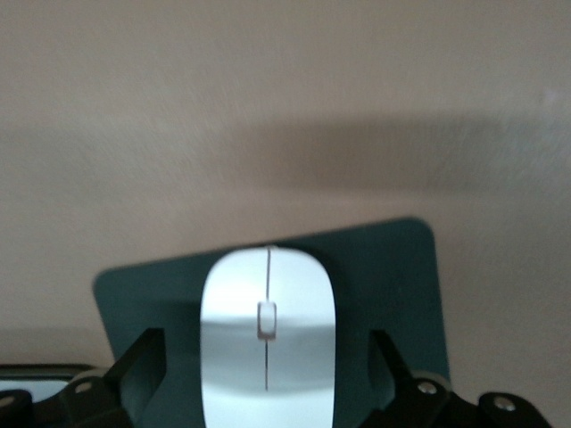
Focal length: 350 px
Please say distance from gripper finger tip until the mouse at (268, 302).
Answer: It's 3.2 centimetres.
